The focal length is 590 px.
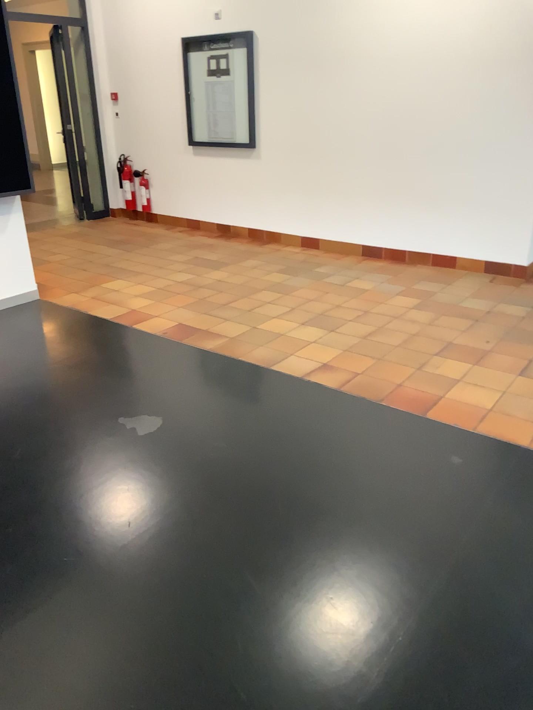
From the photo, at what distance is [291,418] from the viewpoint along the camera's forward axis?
9.79ft

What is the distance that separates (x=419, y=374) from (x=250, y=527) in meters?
1.63

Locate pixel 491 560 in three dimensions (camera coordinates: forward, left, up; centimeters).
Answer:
(204, -78, -74)

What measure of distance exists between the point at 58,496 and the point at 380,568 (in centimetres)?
131

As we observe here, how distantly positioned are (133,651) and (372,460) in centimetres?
131

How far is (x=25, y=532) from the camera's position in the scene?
221 centimetres

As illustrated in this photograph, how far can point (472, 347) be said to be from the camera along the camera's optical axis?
12.5ft

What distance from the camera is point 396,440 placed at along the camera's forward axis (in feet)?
9.10

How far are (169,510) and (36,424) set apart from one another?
1032mm

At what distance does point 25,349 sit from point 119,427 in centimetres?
131

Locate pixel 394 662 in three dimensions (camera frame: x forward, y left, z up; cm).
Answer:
(168, -37, -90)

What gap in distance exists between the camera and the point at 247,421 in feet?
9.73

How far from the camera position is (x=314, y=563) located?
204cm

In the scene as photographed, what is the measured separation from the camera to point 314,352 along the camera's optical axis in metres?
3.74

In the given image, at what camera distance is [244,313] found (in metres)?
4.43

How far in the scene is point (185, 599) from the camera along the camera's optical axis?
1.90 metres

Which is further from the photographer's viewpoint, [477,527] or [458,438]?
[458,438]

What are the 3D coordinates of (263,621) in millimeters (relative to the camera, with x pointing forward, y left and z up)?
(1820, 5, -849)

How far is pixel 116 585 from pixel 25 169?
336 centimetres

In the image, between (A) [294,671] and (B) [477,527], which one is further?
(B) [477,527]

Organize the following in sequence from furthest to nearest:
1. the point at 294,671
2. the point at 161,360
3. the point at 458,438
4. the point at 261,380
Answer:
the point at 161,360 > the point at 261,380 > the point at 458,438 > the point at 294,671

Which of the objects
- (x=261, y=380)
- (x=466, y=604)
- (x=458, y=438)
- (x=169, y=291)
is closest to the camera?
(x=466, y=604)

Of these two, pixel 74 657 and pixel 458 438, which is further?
pixel 458 438
